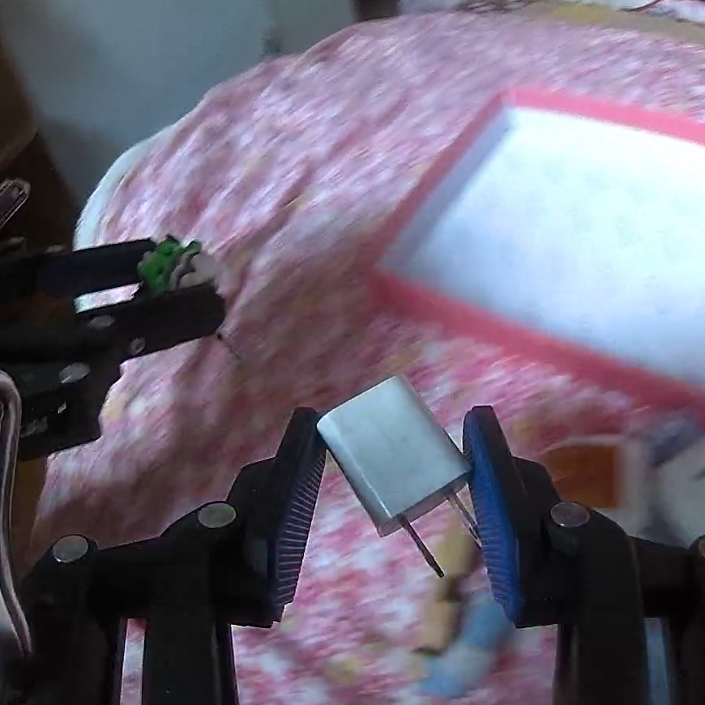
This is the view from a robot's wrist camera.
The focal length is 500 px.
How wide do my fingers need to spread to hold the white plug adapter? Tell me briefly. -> The white plug adapter is approximately 0.024 m in width.
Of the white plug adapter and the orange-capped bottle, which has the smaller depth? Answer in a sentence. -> Checking the white plug adapter against the orange-capped bottle, the one with less depth is the white plug adapter.
